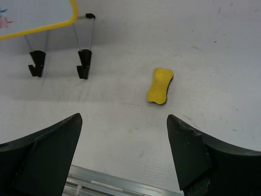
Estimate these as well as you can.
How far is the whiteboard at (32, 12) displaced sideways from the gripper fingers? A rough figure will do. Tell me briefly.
14 centimetres to the left.

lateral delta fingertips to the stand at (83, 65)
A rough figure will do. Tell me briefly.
Estimate: 10 centimetres to the left.

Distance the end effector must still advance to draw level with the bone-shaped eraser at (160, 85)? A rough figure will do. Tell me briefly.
Looks like 14 centimetres.

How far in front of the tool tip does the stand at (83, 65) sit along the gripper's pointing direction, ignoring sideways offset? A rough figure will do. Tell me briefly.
Roughly 22 centimetres ahead of the tips.

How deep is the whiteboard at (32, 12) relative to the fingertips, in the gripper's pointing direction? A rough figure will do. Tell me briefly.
16 centimetres.

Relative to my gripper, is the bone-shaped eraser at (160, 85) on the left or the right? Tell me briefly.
From what I can see, right.

